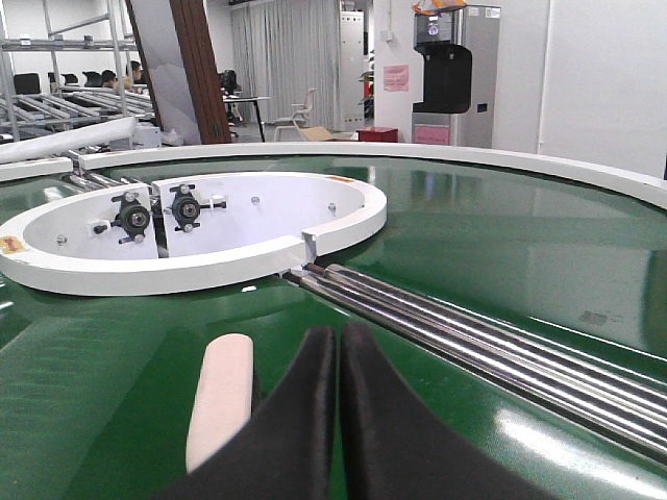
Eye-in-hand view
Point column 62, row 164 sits 4.7ft from the camera.
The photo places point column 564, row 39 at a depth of 10.7ft.
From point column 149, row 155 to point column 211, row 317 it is 3.8ft.
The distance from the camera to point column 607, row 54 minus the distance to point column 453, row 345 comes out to 8.6ft.
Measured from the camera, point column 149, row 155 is 5.3ft away.
